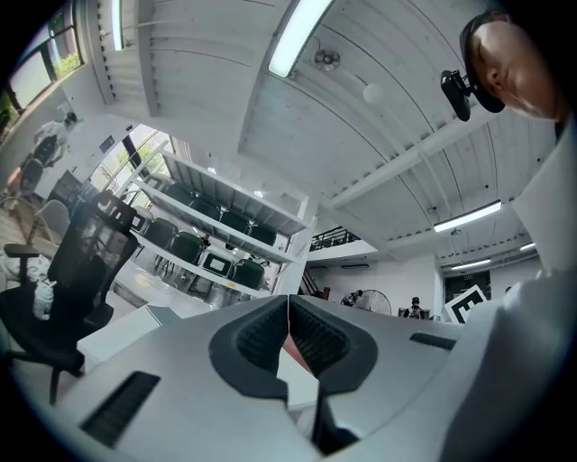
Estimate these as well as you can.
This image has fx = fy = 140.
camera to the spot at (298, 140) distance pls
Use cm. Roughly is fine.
About 183 centimeters.

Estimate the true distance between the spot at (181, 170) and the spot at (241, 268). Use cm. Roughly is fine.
About 136 centimeters apart.

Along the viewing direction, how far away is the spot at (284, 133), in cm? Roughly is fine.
Approximately 180 centimeters.

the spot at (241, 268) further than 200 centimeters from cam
no

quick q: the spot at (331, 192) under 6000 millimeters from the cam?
yes

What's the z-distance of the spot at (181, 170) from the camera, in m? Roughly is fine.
Its depth is about 1.31 meters.

